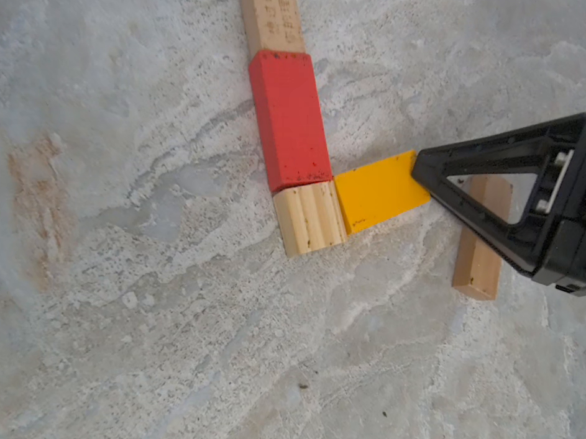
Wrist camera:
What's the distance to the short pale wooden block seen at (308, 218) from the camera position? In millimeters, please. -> 201mm.
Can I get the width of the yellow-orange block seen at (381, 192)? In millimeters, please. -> 29mm.
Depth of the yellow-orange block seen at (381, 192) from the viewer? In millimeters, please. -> 222mm.
